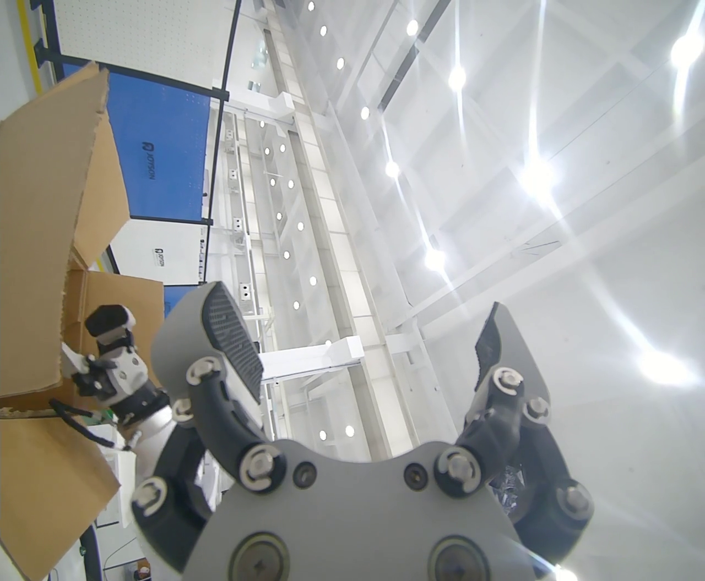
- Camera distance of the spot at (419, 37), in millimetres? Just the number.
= 4162
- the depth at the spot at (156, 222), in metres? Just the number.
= 2.579
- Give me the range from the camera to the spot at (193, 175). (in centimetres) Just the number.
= 227.3
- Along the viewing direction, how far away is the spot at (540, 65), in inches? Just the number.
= 114.8
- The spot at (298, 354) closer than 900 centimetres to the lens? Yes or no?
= Yes.
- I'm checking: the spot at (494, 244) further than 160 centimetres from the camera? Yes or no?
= Yes.
